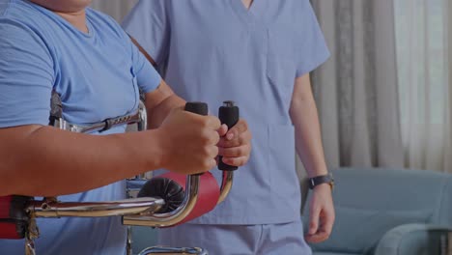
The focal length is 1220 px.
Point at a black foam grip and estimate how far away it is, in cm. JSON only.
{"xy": [230, 121], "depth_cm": 213.5}
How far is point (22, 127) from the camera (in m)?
1.91
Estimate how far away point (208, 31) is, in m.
2.99
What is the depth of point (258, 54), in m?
3.02
